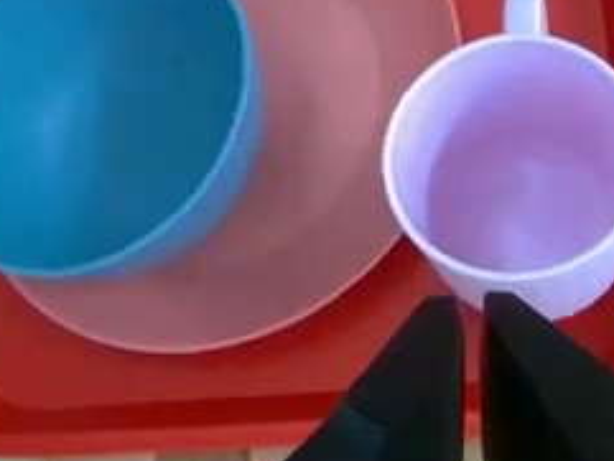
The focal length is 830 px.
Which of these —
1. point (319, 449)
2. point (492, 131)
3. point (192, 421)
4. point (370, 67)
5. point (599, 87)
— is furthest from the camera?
point (370, 67)

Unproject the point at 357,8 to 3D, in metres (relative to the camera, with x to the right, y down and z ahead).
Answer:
(0.026, -0.108, 0.397)

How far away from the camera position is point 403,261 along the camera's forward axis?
35.5 centimetres

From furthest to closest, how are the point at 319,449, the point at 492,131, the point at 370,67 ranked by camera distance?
the point at 370,67 → the point at 492,131 → the point at 319,449

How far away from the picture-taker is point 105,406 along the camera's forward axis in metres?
0.375

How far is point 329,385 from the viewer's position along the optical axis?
347mm

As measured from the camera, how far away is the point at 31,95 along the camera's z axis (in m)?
0.400

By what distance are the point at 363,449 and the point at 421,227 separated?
0.749ft

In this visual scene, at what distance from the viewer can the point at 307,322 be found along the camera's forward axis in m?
0.359

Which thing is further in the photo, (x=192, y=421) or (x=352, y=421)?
(x=192, y=421)

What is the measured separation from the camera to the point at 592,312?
0.321 meters

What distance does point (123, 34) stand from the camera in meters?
0.396

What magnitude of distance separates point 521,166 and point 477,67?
6.6 centimetres

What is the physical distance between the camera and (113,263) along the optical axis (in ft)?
1.032

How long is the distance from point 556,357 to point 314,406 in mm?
267

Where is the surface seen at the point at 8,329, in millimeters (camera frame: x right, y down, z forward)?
(-137, 46, 403)

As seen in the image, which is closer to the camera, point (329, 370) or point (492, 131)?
point (492, 131)

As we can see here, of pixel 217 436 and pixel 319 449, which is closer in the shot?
pixel 319 449

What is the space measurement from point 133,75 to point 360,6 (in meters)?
0.114

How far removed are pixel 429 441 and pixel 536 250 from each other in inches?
10.97

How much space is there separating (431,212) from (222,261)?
10.8 centimetres

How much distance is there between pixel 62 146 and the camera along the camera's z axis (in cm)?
40.9

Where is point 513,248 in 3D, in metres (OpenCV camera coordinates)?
(0.086, 0.007, 0.335)
